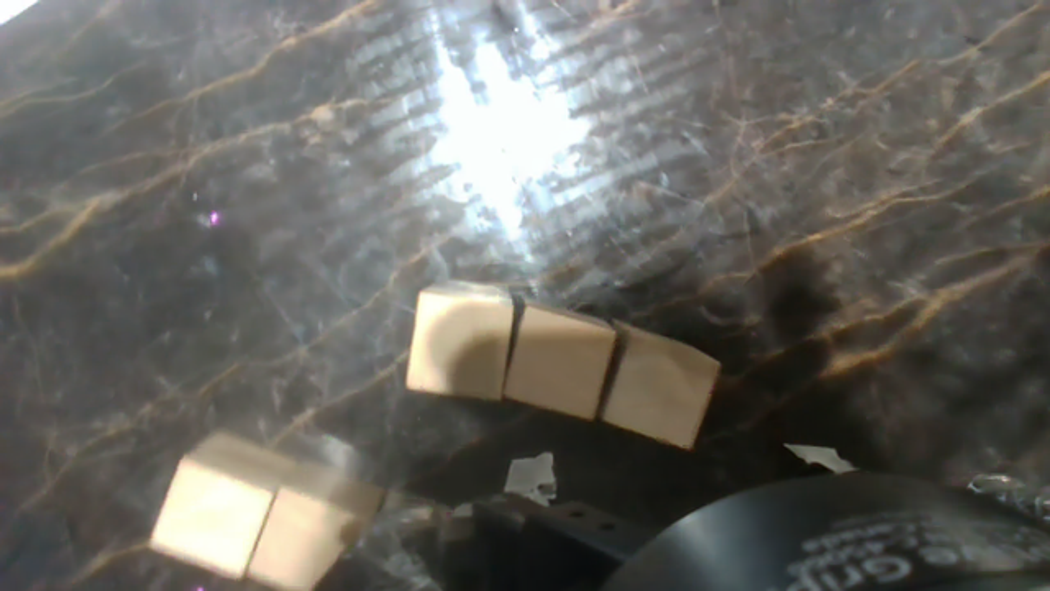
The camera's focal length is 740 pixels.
width across the cube at <665, 378> (cm) = 3.0
the cube at <665, 378> depth from viewpoint (cm) = 23.4
